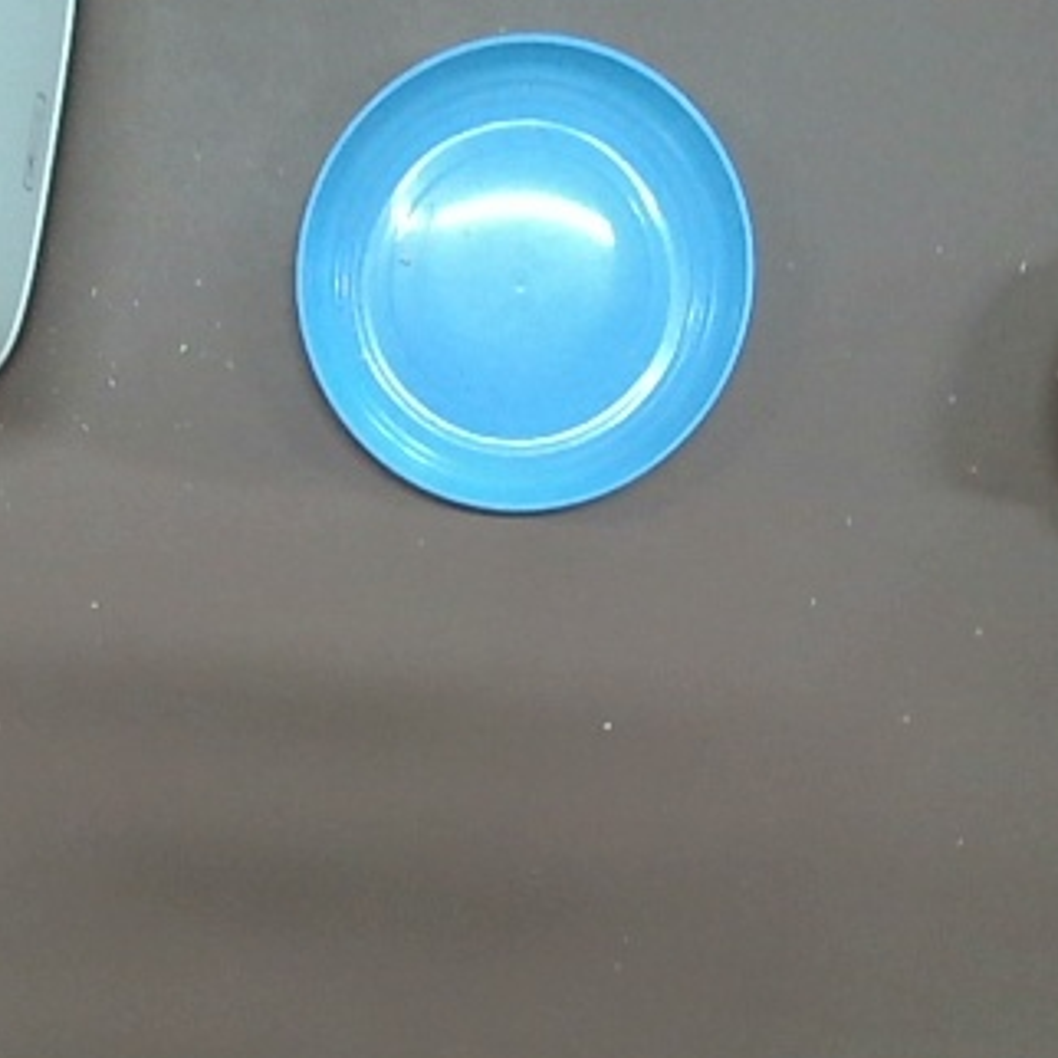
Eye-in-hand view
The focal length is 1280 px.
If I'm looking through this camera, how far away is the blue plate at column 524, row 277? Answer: 56.6 centimetres
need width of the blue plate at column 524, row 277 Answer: 19.7 centimetres
